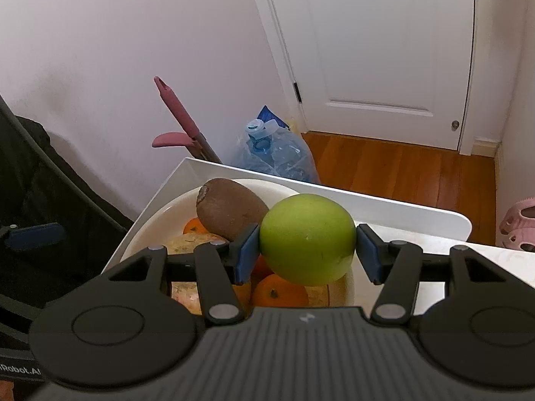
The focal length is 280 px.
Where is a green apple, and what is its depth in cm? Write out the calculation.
Pixel: (307, 234)
Edges: (260, 227), (354, 251)
Apparent span = √((354 - 260)² + (251 - 227)²) = 97 px
True span ≈ 4.3 cm
Distance from the camera = focal length · true span / apparent span = 280 · 4.3 / 97 = 12.4 cm
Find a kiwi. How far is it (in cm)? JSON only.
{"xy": [227, 205], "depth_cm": 19.4}
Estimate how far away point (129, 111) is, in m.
0.624
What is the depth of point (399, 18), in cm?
84.4
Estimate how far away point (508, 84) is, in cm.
82.2
